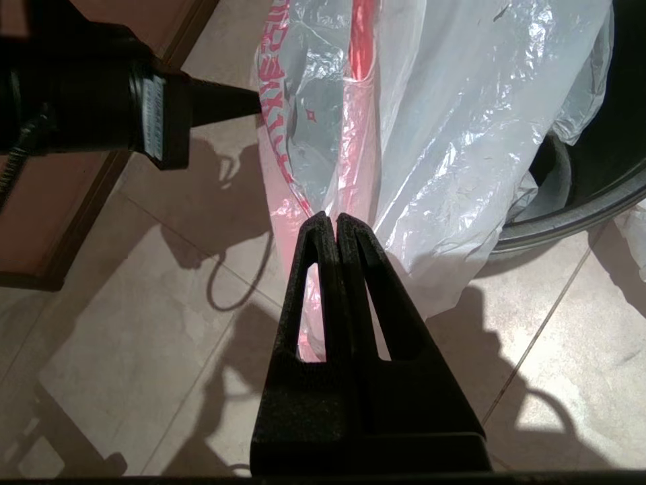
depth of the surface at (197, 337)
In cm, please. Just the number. 56.3
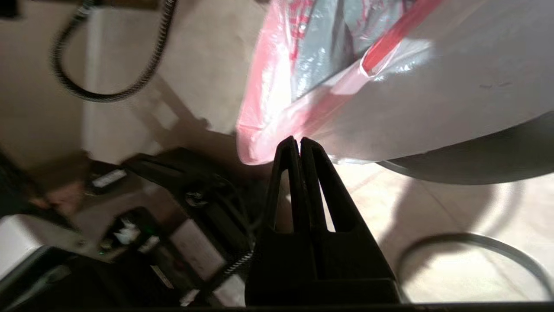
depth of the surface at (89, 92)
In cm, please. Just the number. 90.6
